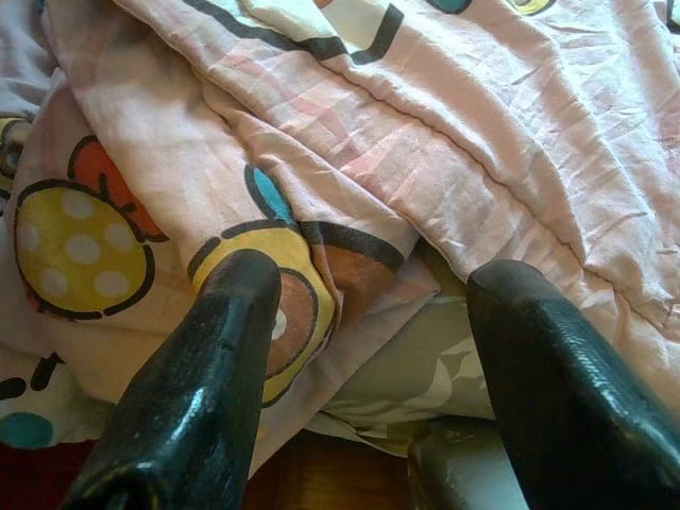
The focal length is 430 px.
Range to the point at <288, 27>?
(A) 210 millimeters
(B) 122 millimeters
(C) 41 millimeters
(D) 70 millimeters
(A)
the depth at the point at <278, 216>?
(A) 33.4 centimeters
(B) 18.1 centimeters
(B)
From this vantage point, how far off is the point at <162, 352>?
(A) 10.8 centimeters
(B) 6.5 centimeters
(B)
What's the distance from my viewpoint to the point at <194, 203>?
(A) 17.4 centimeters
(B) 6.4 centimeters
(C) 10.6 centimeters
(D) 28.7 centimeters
(A)
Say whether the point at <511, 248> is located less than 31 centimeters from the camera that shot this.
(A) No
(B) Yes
(B)
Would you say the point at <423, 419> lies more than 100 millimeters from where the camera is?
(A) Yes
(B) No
(A)
